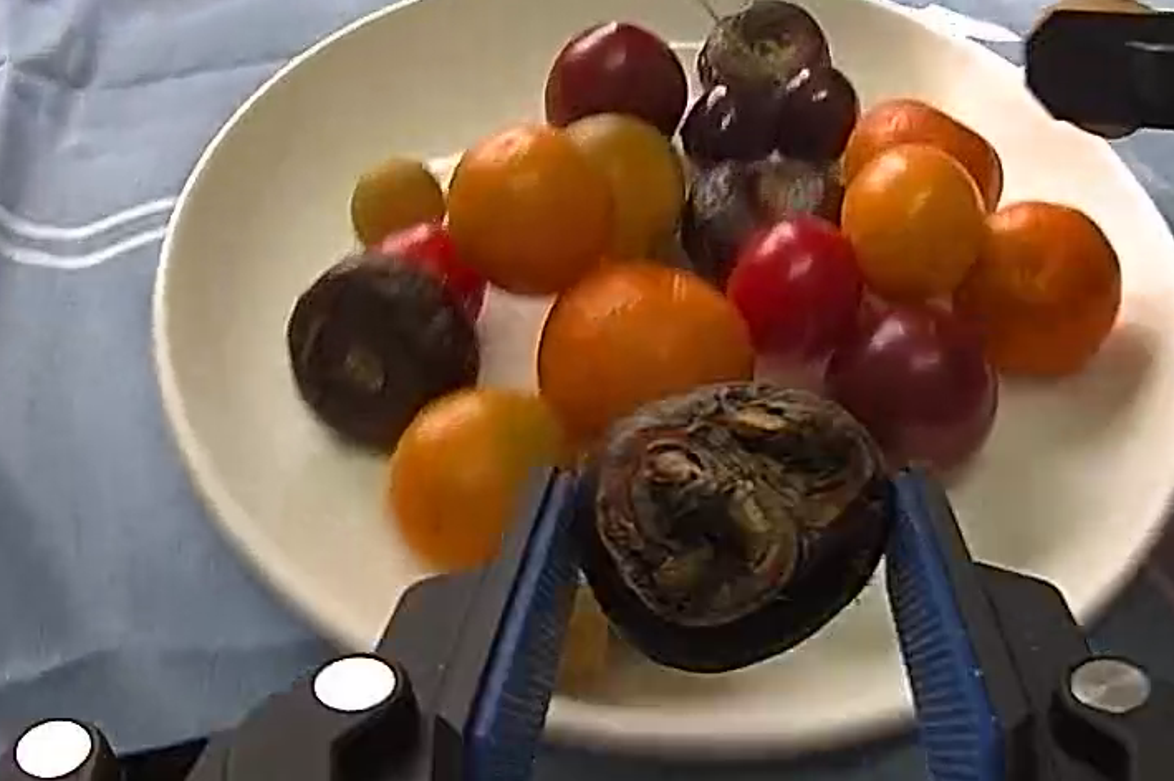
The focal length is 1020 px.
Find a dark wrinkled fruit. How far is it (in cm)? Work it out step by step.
Location: (732, 543)
Edge pixels: (590, 586), (878, 456)
Size in pixels = √((878 − 590)² + (586 − 456)²) = 316 px
Physical size ≈ 3.6 cm
Depth = focal length × physical size / size in pixels = 1020 × 3.6 / 316 = 11.6 cm
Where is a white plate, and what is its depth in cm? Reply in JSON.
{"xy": [244, 482], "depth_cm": 17.9}
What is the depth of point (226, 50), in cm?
34.0
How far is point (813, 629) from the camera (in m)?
0.110
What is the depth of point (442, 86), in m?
0.299
